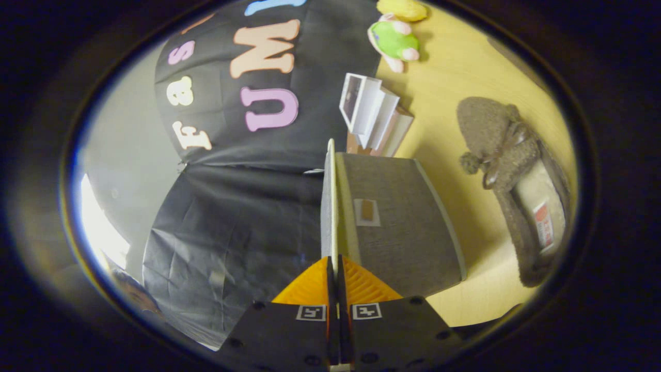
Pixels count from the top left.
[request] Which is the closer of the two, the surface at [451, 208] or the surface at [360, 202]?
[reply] the surface at [360, 202]
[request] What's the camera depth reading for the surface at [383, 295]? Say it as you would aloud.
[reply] eight centimetres
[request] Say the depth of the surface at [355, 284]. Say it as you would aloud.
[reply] nine centimetres
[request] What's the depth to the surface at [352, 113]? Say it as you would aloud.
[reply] forty-one centimetres
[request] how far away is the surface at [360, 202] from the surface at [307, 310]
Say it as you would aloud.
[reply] fifteen centimetres
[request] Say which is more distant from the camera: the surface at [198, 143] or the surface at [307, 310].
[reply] the surface at [198, 143]
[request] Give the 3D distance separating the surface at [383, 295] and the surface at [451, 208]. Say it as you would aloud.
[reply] twenty-four centimetres
